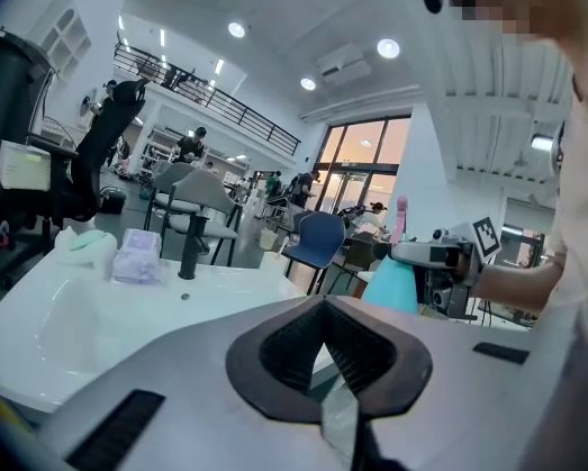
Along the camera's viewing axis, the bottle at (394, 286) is 0.2 m out.
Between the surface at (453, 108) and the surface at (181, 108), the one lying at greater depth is the surface at (181, 108).
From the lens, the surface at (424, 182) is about 2.8 m away.
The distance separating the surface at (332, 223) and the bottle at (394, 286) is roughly 1.4 m.
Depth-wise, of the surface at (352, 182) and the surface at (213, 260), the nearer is the surface at (213, 260).
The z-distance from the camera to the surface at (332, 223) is 1.5 m.
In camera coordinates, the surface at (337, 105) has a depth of 4.6 m.
